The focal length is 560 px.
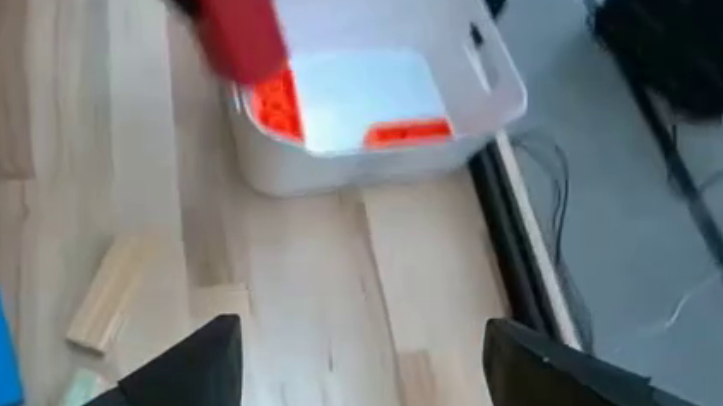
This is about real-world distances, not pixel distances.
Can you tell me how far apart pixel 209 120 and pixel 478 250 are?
225mm

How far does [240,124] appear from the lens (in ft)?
1.165

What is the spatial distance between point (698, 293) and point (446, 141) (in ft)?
5.096

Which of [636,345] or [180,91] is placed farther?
[636,345]

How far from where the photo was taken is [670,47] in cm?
204.2

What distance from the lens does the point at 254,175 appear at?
1.251 feet

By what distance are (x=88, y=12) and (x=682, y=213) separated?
5.919 feet

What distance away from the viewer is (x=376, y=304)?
0.382 metres

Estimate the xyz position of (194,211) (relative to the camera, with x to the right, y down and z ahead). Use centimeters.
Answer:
(-11.5, 0.6, 37.5)

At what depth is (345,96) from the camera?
1.500 feet

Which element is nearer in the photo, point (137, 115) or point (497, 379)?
point (497, 379)

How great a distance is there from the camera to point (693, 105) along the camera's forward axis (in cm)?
206.4

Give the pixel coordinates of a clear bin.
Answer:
(358, 88)

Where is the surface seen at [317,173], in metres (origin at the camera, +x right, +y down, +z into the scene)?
(-0.031, -0.019, 0.380)

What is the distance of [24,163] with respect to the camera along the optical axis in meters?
0.354

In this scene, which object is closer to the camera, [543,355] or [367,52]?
[543,355]

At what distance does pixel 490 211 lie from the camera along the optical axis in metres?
0.438

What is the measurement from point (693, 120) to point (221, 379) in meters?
2.258
